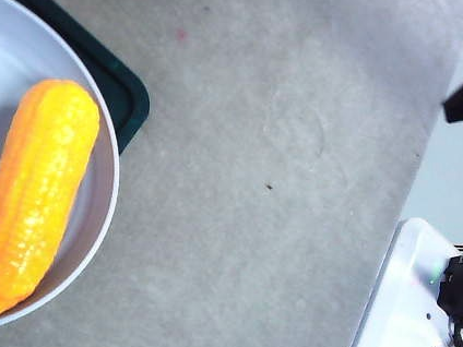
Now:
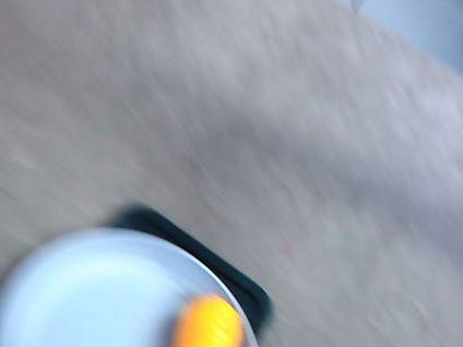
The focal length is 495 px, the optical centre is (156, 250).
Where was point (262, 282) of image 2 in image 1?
[141, 71]
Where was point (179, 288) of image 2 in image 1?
[23, 67]
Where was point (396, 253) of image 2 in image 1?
[309, 51]
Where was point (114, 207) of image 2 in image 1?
out of view
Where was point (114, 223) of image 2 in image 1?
out of view
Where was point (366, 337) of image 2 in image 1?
[256, 150]
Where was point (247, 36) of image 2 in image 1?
out of view
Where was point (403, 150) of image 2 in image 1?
out of view
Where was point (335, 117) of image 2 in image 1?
out of view
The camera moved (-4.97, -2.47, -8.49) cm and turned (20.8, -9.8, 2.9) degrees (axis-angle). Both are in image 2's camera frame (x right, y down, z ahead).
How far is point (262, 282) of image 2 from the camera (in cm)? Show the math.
In image 1: (141, 71)
Lens distortion: small
Without the rotation = (141, 71) rotated by (-20.8, 9.8, -2.9) degrees = (221, 256)
Shift in x = 221 − 262 = -41 px
Pixels from centre = 221 − 156 = 65 px
Depth = (focal length × move right − pixels from centre × move ahead) / shift = (495 × (-4.97) − 65 × (-8.49)) / (-41) = (-2460.15 − (-551.85)) / (-41) = -1908.3 / (-41) = 46.5 cm
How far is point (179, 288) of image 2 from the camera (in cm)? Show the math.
In image 1: (23, 67)
Lens distortion: small
Without the rotation = (23, 67) rotated by (-20.8, 9.8, -2.9) degrees = (113, 261)
Shift in x = 113 − 179 = -66 px
Pixels from centre = 113 − 156 = -43 px
Depth = (focal length × move right − pixels from centre × move ahead) / shift = (495 × (-4.97) − (-43) × (-8.49)) / (-66) = (-2460.15 − 365.07) / (-66) = -2825.22 / (-66) = 42.8 cm
